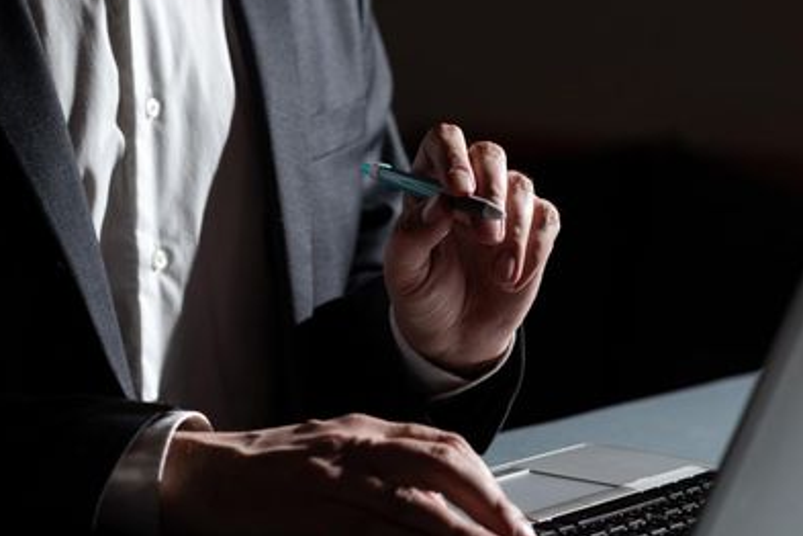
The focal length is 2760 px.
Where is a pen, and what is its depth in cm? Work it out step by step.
Location: (432, 191)
Opposite edges: (362, 166), (503, 215)
Size in pixels = √((503 − 362)² + (215 − 166)²) = 149 px
Physical size ≈ 7.5 cm
Depth = focal length × physical size ÷ size in pixels = 2760 × 7.5 ÷ 149 = 138.9 cm
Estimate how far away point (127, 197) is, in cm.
154.7
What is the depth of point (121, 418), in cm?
123.2
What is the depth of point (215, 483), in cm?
119.1
